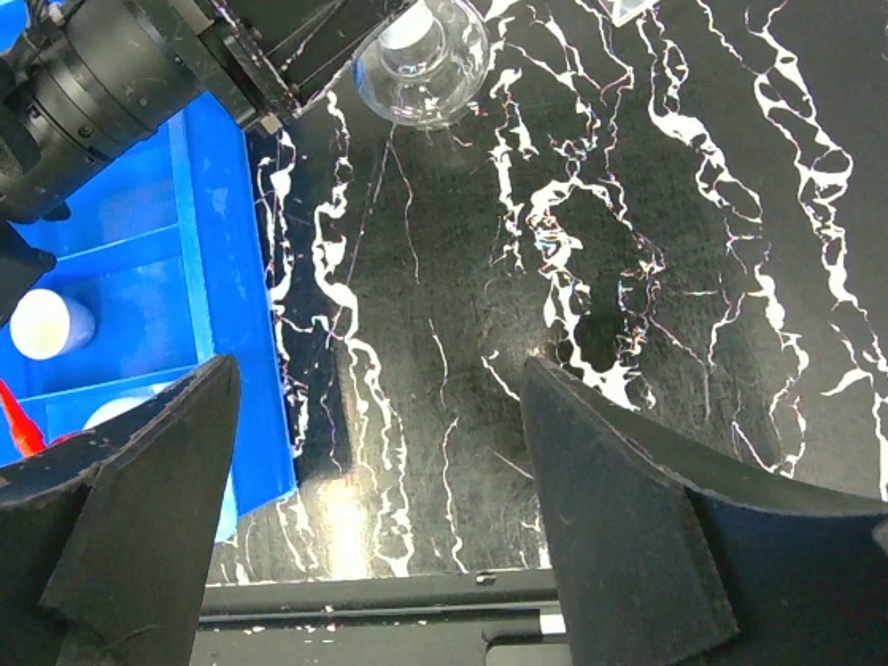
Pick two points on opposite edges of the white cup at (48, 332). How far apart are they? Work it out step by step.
True size ≈ 4.4 cm
Opposite edges: (35, 359), (66, 298)
Size in pixels = √((66 - 35)² + (359 - 298)²) = 68 px
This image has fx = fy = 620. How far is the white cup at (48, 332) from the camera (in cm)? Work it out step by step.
Distance = focal length × true size / size in pixels = 620 × 4.4 / 68 = 40.1 cm
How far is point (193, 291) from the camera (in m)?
0.327
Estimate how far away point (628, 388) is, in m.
0.344
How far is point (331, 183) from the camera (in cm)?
40.5
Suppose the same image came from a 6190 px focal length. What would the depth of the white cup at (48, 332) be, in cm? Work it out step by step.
Distance = focal length × true size / size in pixels = 6190 × 4.4 / 68 = 400.5 cm
